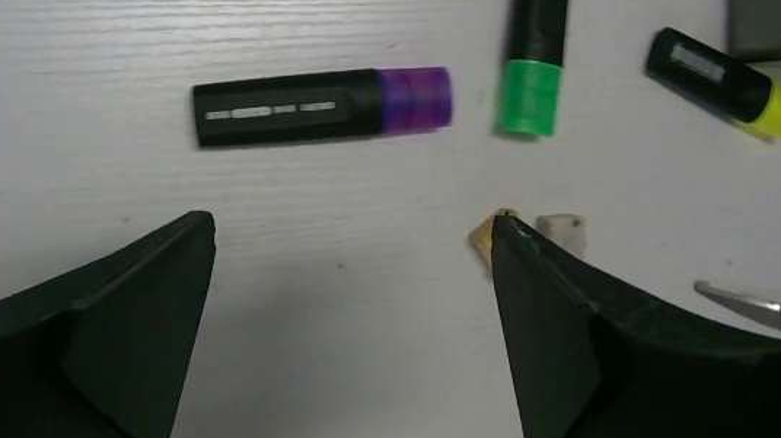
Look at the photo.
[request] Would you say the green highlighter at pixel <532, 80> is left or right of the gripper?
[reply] right
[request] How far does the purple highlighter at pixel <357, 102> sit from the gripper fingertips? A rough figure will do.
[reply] 0.09 metres
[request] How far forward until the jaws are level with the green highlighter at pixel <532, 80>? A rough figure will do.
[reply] 0.11 metres
